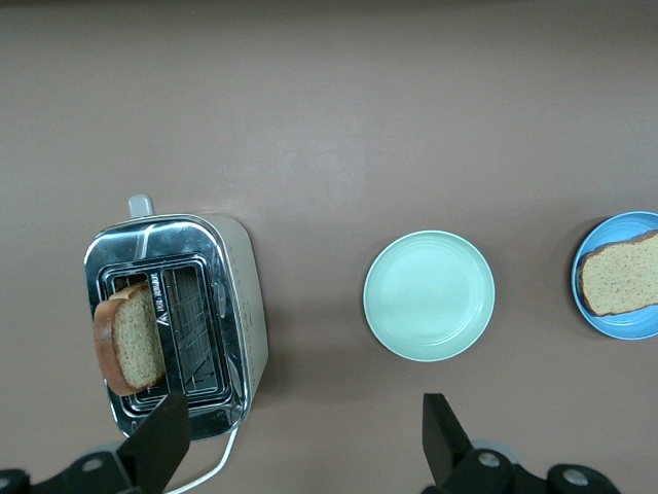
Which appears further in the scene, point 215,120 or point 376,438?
point 376,438

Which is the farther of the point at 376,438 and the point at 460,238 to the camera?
the point at 376,438

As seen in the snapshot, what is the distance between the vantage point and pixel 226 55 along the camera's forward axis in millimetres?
575

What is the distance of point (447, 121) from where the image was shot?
0.59m

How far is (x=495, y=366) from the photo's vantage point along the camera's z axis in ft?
2.06

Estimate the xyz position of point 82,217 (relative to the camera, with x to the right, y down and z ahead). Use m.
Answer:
(-0.370, -0.050, 0.586)

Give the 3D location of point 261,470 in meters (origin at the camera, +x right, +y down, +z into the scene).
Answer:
(-0.112, 0.348, 0.627)

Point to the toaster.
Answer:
[176, 319]

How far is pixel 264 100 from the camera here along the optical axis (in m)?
0.58

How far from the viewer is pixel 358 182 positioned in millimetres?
597

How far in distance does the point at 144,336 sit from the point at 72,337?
264 mm

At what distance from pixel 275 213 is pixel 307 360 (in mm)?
231

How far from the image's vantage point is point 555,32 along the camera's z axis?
59.1 cm

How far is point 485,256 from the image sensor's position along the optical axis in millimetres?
614

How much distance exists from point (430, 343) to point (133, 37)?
629mm

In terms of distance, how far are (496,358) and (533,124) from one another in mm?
367

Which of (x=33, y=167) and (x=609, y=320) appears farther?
(x=609, y=320)

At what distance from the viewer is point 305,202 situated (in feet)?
1.96
